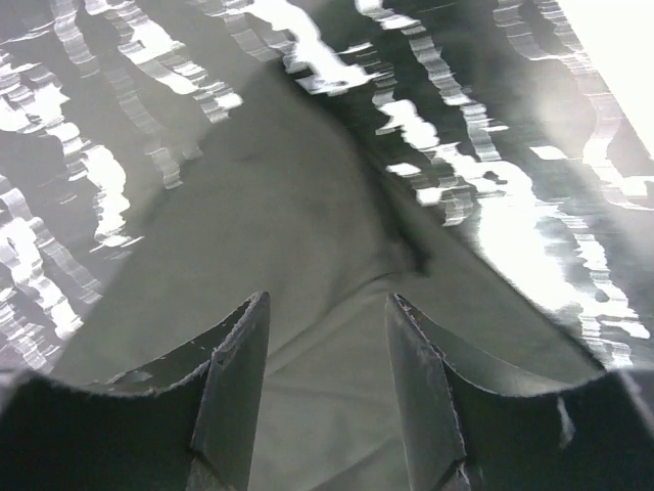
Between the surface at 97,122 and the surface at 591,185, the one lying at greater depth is the surface at 97,122.
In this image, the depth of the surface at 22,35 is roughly 23 cm.
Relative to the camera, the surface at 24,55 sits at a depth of 24 cm.
